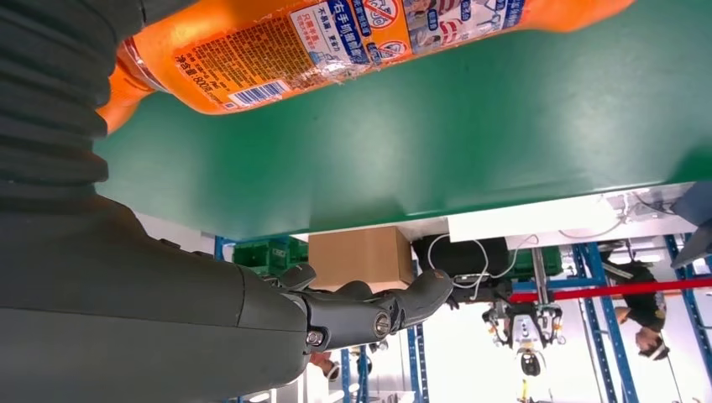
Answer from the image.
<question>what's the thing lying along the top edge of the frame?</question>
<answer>a bottle with printed labels</answer>
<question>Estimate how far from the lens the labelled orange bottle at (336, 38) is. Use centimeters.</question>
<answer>16.0</answer>
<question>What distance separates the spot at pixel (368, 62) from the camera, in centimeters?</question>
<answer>17.5</answer>
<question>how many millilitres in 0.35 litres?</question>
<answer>350 ml</answer>
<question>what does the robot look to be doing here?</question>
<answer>handling an item at a table</answer>
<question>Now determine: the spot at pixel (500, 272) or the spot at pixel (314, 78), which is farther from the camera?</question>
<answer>spot at pixel (500, 272)</answer>
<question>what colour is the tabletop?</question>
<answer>green</answer>
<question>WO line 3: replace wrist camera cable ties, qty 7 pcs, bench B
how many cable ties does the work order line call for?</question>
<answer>7 pcs</answer>
